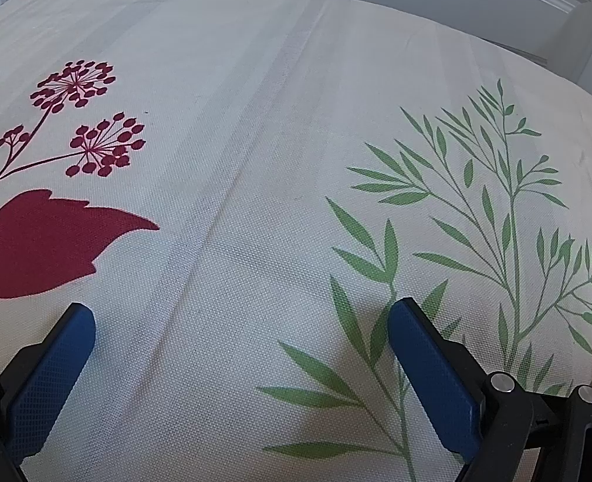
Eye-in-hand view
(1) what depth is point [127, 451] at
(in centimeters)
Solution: around 8.4 centimeters
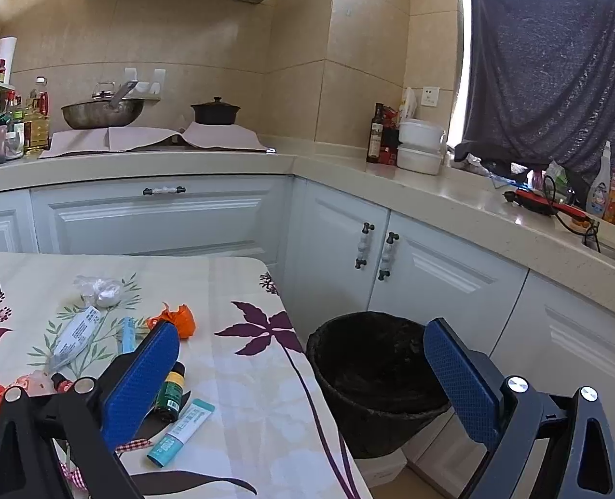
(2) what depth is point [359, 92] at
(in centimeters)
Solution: around 102.9 centimeters
